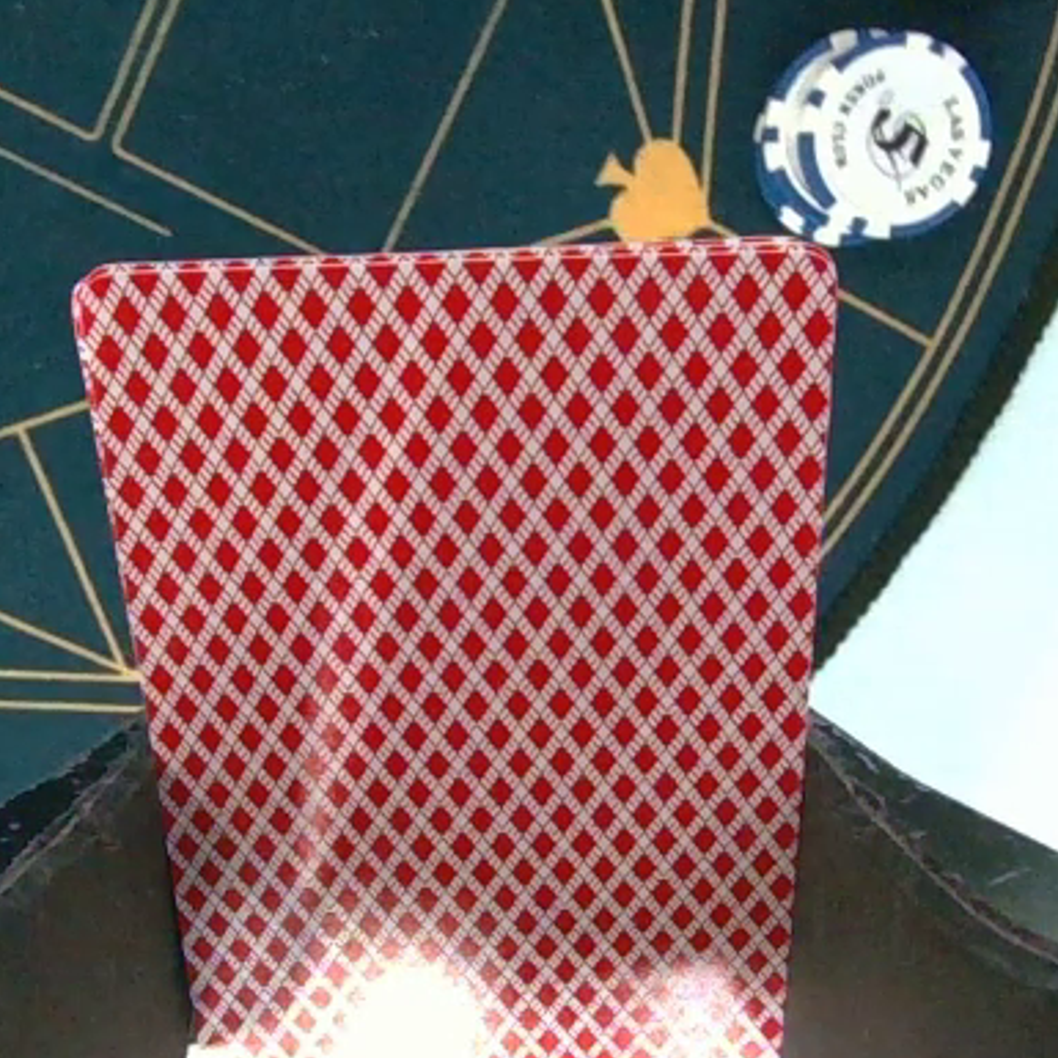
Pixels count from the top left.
| the token at (891, 141) width (real) | 4.1 centimeters. |
